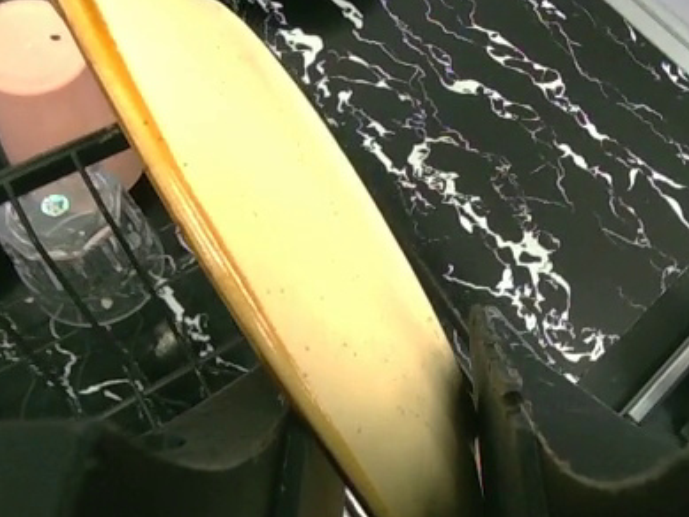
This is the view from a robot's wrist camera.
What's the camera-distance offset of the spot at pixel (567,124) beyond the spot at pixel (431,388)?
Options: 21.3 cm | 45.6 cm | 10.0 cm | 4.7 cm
45.6 cm
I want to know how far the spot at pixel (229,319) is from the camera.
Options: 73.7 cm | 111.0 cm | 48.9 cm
48.9 cm
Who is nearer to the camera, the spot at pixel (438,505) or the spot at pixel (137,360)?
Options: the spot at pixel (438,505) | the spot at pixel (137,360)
the spot at pixel (438,505)
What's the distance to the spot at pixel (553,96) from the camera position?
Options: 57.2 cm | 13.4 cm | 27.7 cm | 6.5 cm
57.2 cm
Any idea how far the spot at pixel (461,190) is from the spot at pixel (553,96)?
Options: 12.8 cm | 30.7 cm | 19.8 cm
12.8 cm
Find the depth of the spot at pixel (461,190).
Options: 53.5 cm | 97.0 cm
53.5 cm
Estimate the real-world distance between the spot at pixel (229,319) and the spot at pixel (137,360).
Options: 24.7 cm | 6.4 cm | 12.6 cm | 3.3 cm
6.4 cm
